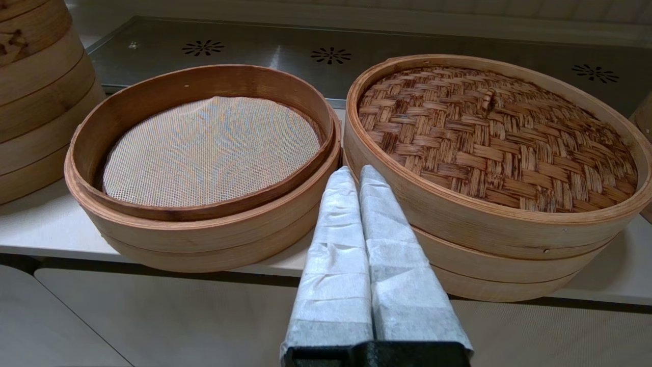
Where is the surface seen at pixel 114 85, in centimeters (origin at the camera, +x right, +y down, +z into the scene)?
(-36.1, -17.0, 55.0)

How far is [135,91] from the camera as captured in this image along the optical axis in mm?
398

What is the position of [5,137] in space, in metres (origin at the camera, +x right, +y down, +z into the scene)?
(-0.321, -0.048, 0.323)

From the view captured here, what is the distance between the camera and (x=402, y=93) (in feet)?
1.172

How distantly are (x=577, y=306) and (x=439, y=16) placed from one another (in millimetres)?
689

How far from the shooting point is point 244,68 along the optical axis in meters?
0.451

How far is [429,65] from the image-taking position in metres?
0.402

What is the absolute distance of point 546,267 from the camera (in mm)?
260

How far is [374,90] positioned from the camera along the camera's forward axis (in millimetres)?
361

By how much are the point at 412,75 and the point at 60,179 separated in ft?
1.417

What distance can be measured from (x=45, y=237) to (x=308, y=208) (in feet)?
0.884

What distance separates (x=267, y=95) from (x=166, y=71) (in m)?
0.266

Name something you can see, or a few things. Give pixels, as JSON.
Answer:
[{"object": "bamboo steamer lid", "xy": [496, 128]}]

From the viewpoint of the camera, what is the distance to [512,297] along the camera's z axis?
29.0cm

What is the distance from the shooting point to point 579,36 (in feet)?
2.459
